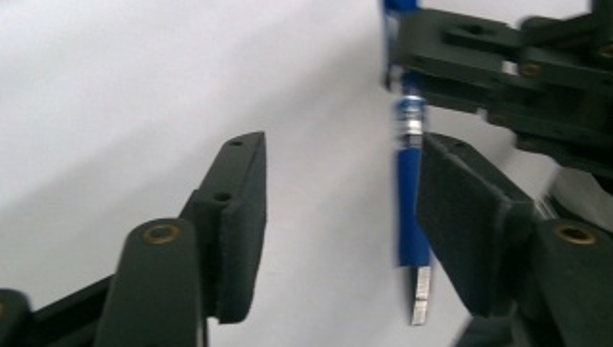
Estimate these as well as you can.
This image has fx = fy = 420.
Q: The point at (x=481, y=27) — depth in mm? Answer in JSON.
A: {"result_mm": 141}
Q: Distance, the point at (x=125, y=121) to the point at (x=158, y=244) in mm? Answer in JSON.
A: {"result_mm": 125}
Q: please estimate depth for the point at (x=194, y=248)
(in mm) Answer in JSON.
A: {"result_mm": 68}
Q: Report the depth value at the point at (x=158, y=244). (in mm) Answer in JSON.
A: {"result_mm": 68}
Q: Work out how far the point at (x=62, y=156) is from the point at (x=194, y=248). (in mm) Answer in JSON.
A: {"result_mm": 123}
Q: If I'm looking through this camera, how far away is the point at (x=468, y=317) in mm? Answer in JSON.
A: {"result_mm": 234}
